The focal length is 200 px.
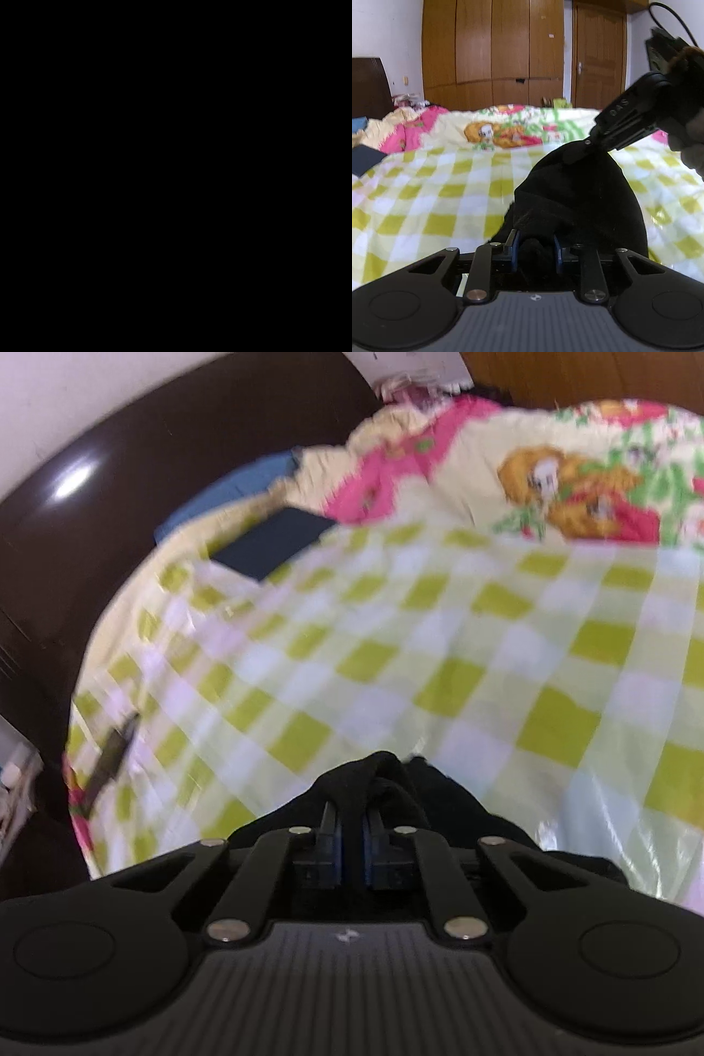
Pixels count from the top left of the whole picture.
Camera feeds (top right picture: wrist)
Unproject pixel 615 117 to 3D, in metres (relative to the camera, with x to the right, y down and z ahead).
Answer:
(0.079, -0.054, 0.167)

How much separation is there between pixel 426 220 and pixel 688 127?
0.416m

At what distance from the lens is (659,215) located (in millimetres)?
367

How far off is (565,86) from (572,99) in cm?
23.2

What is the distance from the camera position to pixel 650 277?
0.198 ft

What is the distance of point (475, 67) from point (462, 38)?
422mm

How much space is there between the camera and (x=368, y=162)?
0.570 metres

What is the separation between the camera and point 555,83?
223.4cm

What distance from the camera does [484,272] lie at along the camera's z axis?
0.073 meters

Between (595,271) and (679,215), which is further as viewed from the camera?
(679,215)

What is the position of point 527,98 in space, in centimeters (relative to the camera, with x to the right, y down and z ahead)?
(-1.9, -91.5, 226.8)

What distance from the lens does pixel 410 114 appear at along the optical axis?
1.123 m

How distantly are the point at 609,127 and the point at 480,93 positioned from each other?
7.501 ft

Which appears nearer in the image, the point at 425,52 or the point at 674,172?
the point at 674,172

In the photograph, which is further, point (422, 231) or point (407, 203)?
point (407, 203)

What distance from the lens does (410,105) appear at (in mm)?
1409

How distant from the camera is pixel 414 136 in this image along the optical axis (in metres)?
0.756
